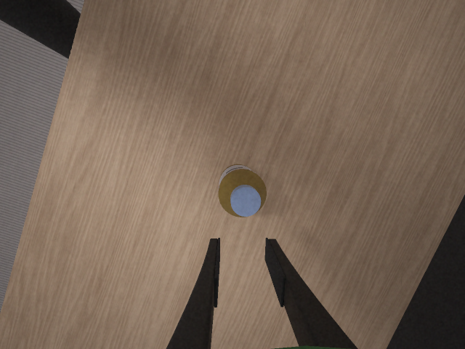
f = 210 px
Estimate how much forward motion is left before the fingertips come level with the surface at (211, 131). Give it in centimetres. 20.3 centimetres
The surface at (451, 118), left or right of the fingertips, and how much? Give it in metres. right 0.340 metres
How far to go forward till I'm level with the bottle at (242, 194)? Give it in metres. 0.087 metres
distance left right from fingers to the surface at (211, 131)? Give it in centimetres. left 3.2 centimetres
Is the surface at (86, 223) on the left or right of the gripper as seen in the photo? left
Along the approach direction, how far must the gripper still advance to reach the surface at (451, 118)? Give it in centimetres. 21.0 centimetres
